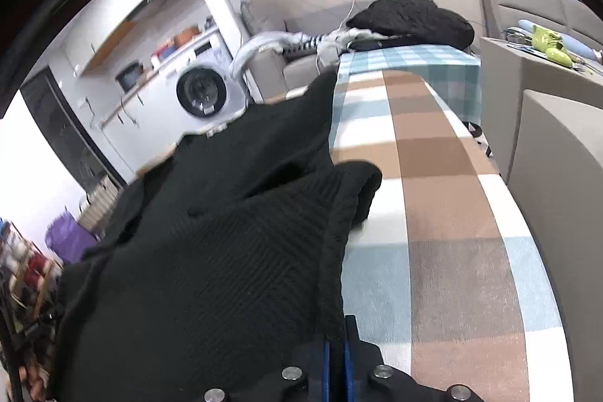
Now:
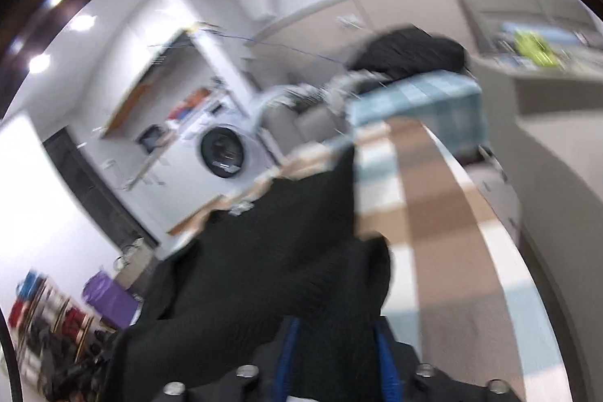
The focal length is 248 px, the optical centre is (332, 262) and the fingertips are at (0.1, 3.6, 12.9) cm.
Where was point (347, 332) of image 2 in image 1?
[325, 257]
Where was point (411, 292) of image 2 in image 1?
[400, 226]
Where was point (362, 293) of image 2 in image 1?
[348, 216]
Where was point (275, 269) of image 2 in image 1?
[243, 189]
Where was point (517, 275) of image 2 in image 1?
[516, 228]
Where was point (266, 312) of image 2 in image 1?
[237, 226]
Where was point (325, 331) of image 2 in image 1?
[302, 251]
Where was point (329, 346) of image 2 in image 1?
[303, 268]
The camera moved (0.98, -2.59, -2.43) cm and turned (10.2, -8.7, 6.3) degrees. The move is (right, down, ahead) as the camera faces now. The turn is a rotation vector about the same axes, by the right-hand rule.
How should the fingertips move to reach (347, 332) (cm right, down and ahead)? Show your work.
Same point in image 1: (325, 257)
Lens distortion: too large to triangulate
Depth ≈ 15.3 cm
Right of the camera ≈ 1.0 cm
Down from the camera ≈ 4.5 cm
From the fingertips = (right, down, depth) − fingertips = (1.0, 4.5, 15.3) − (0.1, 3.6, 12.9) = (0.9, 0.9, 2.4) cm
Between the fingers? no
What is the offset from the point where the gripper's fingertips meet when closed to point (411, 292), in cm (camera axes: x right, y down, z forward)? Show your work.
Same point in image 1: (400, 226)
Lens distortion: too large to triangulate
Depth ≈ 18.4 cm
Right of the camera ≈ 6.2 cm
Down from the camera ≈ 2.3 cm
From the fingertips = (right, down, depth) − fingertips = (6.2, 2.3, 18.4) − (0.1, 3.6, 12.9) = (6.1, -1.3, 5.5) cm
Between the fingers? no
